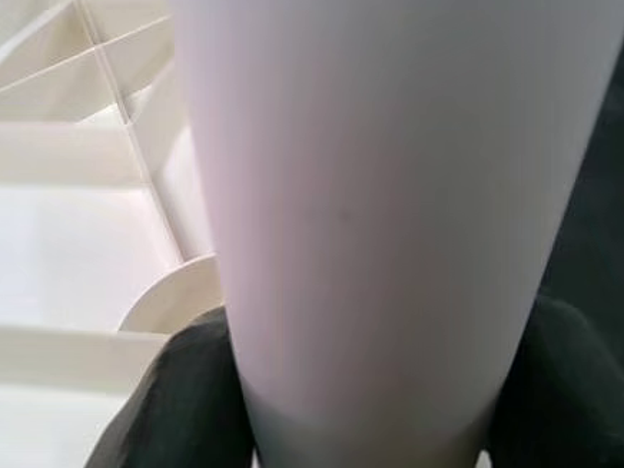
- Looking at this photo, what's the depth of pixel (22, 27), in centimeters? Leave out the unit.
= 38.4
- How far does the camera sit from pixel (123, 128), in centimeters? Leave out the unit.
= 25.7
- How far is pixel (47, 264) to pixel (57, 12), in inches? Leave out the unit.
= 9.6
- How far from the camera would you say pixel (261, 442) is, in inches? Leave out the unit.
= 2.8
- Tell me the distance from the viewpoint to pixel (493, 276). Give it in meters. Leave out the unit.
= 0.054
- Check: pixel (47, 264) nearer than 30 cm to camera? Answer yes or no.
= yes
